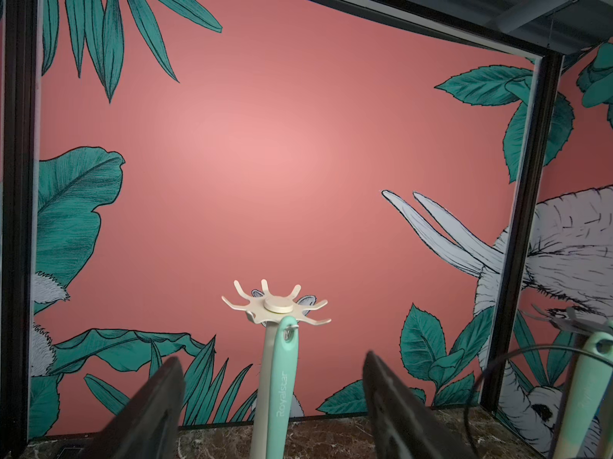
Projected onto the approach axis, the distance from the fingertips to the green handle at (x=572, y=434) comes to 77 mm.
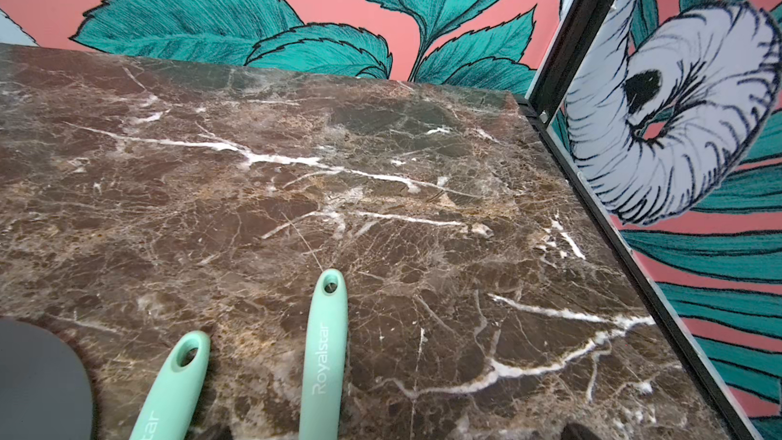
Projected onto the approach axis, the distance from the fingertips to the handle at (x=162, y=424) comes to 29 mm.
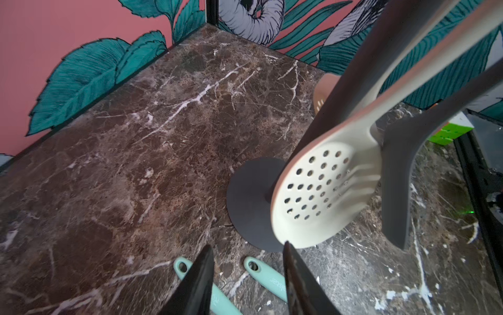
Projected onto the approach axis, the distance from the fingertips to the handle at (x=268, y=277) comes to 65 mm.
